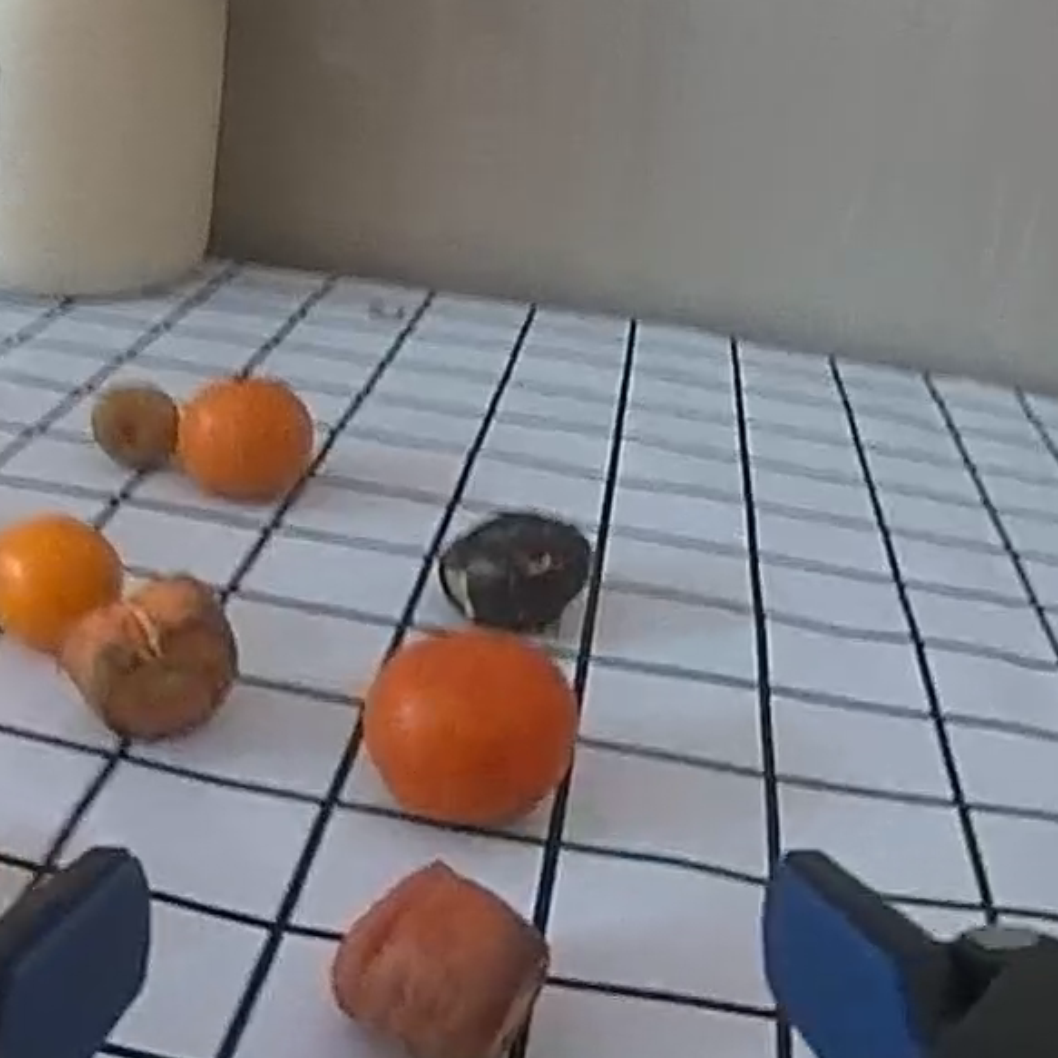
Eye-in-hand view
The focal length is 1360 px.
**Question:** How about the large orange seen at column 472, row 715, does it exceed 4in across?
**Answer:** No.

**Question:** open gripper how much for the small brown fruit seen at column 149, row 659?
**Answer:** 1.4in.

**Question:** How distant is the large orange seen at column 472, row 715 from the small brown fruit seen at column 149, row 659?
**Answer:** 2.7in.

